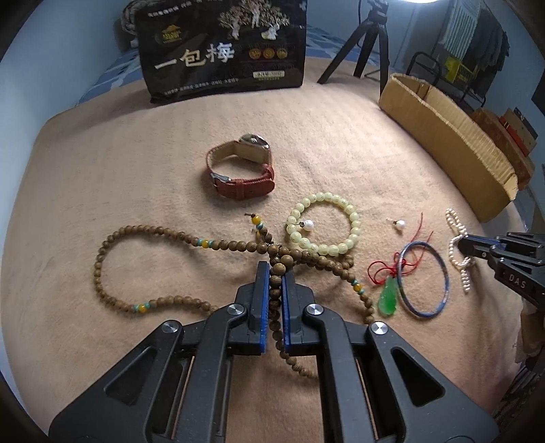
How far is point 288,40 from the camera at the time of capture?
0.742 feet

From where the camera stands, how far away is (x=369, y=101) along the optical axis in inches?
11.73

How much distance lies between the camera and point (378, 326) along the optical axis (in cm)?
6.4

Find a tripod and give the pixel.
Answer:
(368,44)

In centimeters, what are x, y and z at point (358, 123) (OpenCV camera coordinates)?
(11.7, -12.5, 25.1)

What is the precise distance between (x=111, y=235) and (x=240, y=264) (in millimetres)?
115

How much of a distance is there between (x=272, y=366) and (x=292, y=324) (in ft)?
0.22

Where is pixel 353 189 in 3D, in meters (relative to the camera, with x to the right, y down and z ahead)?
(0.075, -0.024, 0.187)

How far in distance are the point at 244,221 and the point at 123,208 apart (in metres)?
0.12

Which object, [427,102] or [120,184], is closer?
[120,184]

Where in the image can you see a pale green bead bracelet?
[340,208]

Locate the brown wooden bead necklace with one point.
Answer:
(112, 238)

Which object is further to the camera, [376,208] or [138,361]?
[376,208]

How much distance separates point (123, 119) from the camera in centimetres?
22.3

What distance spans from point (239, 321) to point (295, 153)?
17.1cm

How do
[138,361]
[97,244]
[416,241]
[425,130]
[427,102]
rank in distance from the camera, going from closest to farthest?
[138,361]
[97,244]
[416,241]
[425,130]
[427,102]

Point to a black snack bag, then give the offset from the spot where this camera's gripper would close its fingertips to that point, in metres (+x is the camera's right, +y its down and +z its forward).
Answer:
[224, 47], offset (-0.067, -0.266, 0.085)

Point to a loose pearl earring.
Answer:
(399, 223)

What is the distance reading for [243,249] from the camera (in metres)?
0.14

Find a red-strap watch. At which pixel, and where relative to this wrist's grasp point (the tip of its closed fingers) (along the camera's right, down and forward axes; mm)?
[242, 170], offset (-28, -76, 57)

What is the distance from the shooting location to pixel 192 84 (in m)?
0.24

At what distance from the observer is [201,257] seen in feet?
0.47

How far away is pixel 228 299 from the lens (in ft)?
0.43
